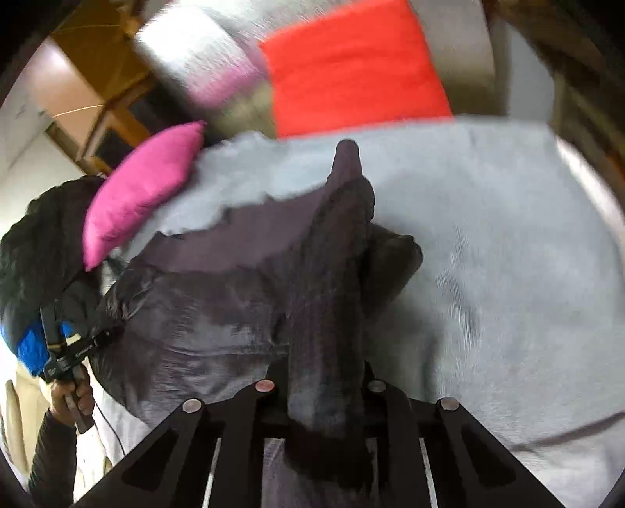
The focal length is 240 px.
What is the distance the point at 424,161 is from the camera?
0.951ft

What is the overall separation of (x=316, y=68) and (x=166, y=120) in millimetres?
620

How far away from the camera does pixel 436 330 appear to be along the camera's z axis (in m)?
0.190

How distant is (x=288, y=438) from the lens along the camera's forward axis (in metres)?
0.067

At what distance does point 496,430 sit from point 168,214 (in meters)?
0.631

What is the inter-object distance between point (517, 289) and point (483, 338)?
0.199ft

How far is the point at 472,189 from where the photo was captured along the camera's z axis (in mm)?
238

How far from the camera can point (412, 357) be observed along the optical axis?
0.185 metres

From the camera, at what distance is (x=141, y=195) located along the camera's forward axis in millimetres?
377

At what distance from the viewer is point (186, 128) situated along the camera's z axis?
19.93 inches

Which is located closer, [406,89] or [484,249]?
[484,249]

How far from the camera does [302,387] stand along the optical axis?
74 mm

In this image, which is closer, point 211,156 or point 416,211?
point 416,211

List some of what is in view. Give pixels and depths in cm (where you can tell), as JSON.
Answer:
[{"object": "magenta cushion", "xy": [145, 188], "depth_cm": 37.8}, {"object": "red-orange cushion", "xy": [352, 67], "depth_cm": 35.9}, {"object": "jacket", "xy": [195, 328]}, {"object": "blanket", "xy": [488, 254], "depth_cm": 19.8}]

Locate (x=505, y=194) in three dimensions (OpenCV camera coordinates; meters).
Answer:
(0.226, -0.095, 0.214)

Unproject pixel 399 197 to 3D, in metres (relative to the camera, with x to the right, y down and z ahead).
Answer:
(0.100, -0.093, 0.277)

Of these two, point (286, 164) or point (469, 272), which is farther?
point (286, 164)

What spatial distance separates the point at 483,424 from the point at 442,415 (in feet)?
0.483
